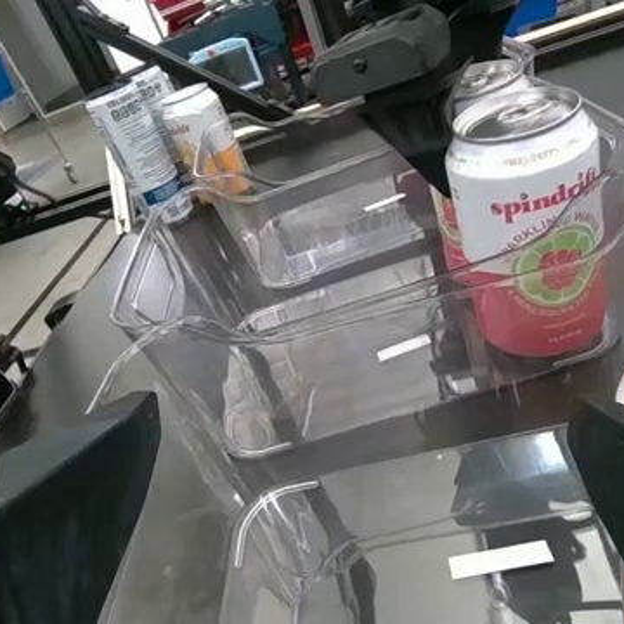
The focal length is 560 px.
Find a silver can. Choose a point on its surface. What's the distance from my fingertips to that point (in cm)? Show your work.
Where the fingertips would meet: at (368, 411), depth ≈ 10.9 cm
Silver can: at (117, 110), depth ≈ 55.1 cm
Ahead = object depth - fingertip depth = 55.1 - 10.9 = 44.2 cm
Right of the fingertips ≈ -20.5 cm
Down from the fingertips ≈ -22.2 cm
Straight-line distance = √(ahead² + right² + down²) = √(44.2² + (-20.5)² + (-22.2)²) = 53.5 cm
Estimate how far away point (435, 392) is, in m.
0.306
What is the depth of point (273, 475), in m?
0.297
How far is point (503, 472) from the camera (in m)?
0.255
